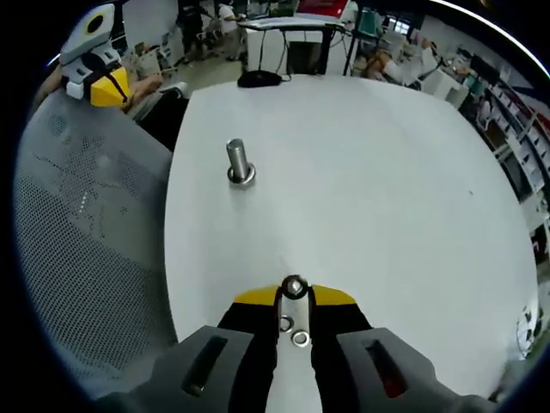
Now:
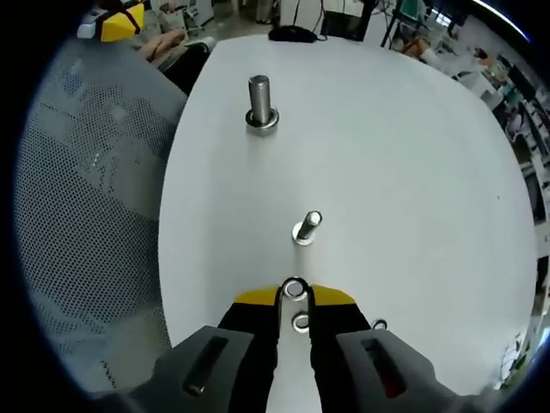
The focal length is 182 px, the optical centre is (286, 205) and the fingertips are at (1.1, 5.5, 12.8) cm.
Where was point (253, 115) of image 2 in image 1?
[233, 172]
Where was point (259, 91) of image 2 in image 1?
[236, 154]
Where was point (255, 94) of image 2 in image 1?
[233, 156]
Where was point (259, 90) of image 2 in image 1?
[236, 154]
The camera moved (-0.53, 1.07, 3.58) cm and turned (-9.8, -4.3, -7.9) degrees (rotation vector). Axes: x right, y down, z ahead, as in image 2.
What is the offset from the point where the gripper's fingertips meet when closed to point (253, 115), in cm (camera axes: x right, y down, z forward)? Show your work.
Same point in image 1: (233, 172)
Lens distortion: too large to triangulate
Estimated depth ≈ 17.6 cm
Right of the camera ≈ -3.5 cm
Down from the camera ≈ -9.7 cm
Offset = (right, down, depth) - fingertips = (-3.5, -9.7, 17.6) - (1.1, 5.5, 12.8) = (-4.6, -15.2, 4.8) cm
Between the fingers? no
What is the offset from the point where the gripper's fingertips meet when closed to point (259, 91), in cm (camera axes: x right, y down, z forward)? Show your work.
Same point in image 1: (236, 154)
Lens distortion: too large to triangulate
Estimated depth ≈ 14.1 cm
Right of the camera ≈ -2.5 cm
Down from the camera ≈ -10.4 cm
Offset = (right, down, depth) - fingertips = (-2.5, -10.4, 14.1) - (1.1, 5.5, 12.8) = (-3.6, -15.9, 1.3) cm
Between the fingers? no
